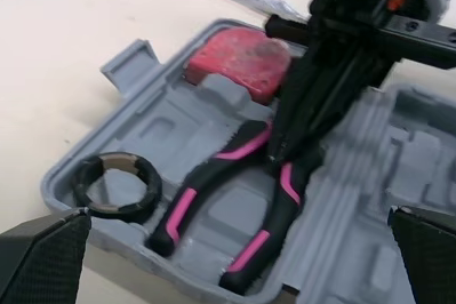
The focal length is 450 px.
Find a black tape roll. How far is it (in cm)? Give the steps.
Location: (137, 212)
Opposite edges: (73, 179), (160, 192)
Span in pixels = sqrt((160 - 73)^2 + (192 - 179)^2) = 88 px
True span: about 4.2 cm
Depth = focal length * true span / span in pixels = 450 * 4.2 / 88 = 21.5 cm
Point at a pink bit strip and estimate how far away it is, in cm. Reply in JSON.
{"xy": [262, 236], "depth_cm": 20.1}
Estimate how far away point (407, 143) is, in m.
0.255
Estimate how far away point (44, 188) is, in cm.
20.3
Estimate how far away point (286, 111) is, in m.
0.226
